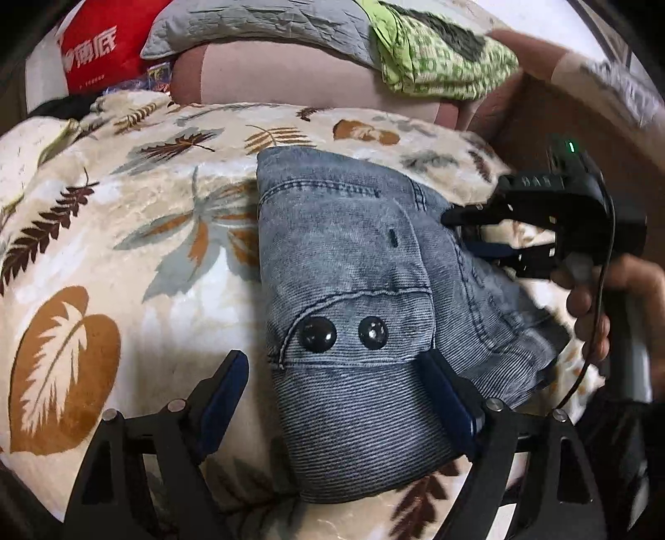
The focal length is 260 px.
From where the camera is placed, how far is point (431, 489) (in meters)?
0.103

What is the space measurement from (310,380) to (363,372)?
0.068 ft

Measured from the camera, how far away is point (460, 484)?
10.7 cm

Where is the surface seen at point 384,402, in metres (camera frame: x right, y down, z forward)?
(0.020, 0.044, 0.088)

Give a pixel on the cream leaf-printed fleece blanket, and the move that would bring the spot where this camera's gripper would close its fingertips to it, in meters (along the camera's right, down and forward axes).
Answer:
[124,258], offset (-0.151, -0.055, 0.011)

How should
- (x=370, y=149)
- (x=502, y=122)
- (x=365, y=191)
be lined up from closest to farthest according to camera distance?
(x=365, y=191)
(x=370, y=149)
(x=502, y=122)

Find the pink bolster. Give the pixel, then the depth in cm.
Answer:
[299, 79], 43.8 cm

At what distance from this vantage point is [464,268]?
16.6 centimetres

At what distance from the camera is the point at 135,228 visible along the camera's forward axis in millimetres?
160

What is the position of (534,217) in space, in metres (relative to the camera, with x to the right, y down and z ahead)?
(0.148, -0.050, 0.139)

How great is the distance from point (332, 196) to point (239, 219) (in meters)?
0.086

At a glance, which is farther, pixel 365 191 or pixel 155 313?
pixel 365 191

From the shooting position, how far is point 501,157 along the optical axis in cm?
58.7

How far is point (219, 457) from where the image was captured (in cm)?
9.3

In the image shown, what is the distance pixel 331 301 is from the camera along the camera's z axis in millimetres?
103

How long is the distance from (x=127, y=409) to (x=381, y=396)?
0.127m

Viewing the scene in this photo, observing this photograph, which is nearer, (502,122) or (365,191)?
(365,191)

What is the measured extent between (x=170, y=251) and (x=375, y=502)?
203mm

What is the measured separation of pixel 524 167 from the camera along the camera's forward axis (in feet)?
1.702
